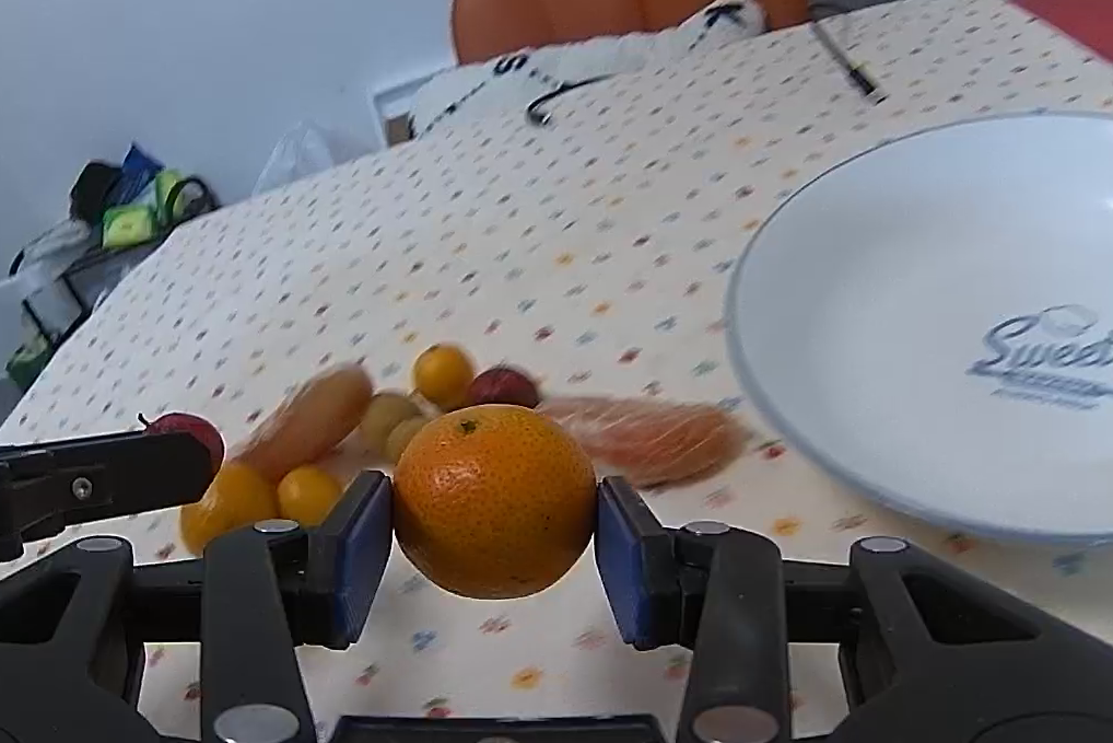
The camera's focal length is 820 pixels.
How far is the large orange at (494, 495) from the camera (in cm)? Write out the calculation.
Physical size ≈ 3.3 cm
Opposite edges: (493, 405), (497, 599)
Apparent size = √((497 − 493)² + (599 − 405)²) = 194 px
Depth = focal length × physical size ÷ apparent size = 820 × 3.3 ÷ 194 = 13.9 cm
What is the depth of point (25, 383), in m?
2.176
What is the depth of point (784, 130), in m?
0.422
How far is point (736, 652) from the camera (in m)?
0.069
